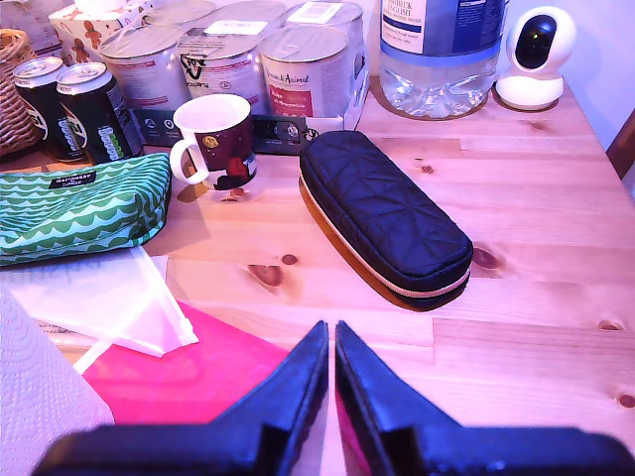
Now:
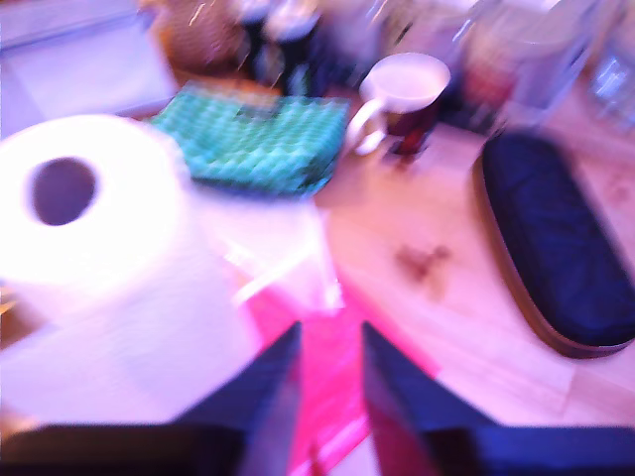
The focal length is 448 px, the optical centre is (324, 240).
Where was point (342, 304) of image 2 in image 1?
[195, 339]
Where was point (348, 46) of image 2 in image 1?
[150, 105]
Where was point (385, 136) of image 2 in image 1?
[208, 174]
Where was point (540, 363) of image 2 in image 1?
[401, 325]
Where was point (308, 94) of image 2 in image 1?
[120, 158]
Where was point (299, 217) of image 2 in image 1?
[135, 268]
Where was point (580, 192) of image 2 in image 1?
[387, 170]
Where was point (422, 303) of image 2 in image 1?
[280, 311]
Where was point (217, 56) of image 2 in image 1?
[15, 146]
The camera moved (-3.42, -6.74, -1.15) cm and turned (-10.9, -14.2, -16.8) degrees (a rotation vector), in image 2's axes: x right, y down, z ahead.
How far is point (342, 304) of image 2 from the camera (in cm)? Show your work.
In image 1: (195, 339)
Lens distortion: small
With the camera's turn undone = (195, 339) rotated by (10.9, 14.2, 16.8) degrees = (300, 228)
Disparity in y = 228 - 304 = -76 px
Pixels from centre = 228 - 240 = -12 px
Depth = (focal length * move down - pixels from centre * move ahead) / disparity = (448 * (-6.74) - (-12) * (-1.15)) / (-76) = (-3019.52 - 13.8) / (-76) = -3033.32 / (-76) = 39.9 cm
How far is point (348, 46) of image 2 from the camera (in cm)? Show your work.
In image 1: (150, 105)
Lens distortion: small
With the camera's turn undone = (150, 105) rotated by (10.9, 14.2, 16.8) degrees = (318, -15)
Disparity in y = -15 - 46 = -61 px
Pixels from centre = -15 - 240 = -255 px
Depth = (focal length * move down - pixels from centre * move ahead) / disparity = (448 * (-6.74) - (-255) * (-1.15)) / (-61) = (-3019.52 - 293.25) / (-61) = -3312.77 / (-61) = 54.3 cm
